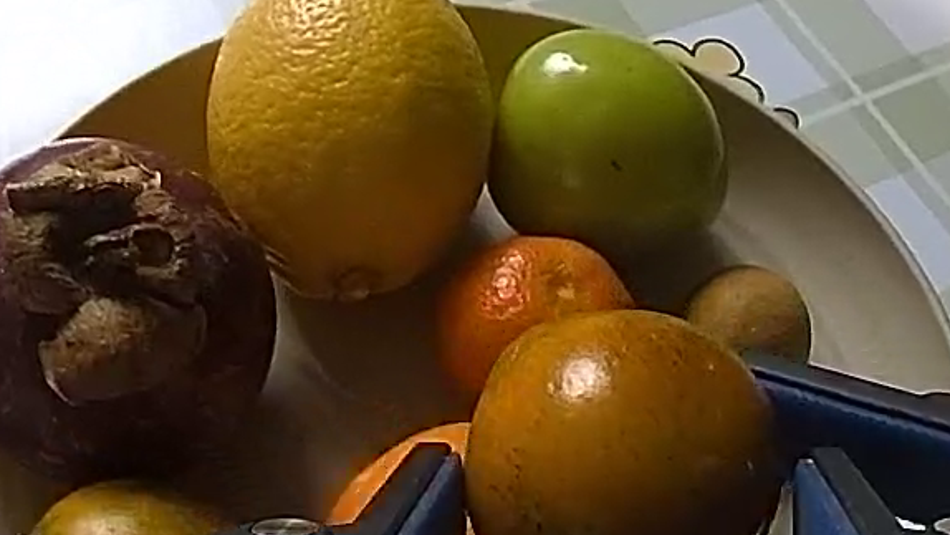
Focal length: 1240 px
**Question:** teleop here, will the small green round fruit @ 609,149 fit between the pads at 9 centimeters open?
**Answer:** yes

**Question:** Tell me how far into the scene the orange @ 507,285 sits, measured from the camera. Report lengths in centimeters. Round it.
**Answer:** about 22 centimeters

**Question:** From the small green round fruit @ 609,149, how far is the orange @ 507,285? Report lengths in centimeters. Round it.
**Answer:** about 3 centimeters

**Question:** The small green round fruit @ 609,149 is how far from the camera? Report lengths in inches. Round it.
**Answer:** about 9 inches

